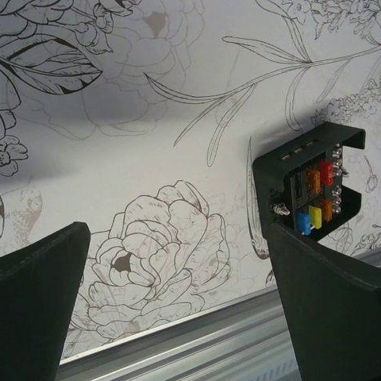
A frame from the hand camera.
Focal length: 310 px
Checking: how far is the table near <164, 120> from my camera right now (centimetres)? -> 19.4 cm
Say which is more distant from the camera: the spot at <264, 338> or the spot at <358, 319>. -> The spot at <264, 338>
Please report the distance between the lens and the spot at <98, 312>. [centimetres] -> 22.4 cm
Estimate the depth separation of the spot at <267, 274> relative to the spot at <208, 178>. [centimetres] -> 8.1 cm
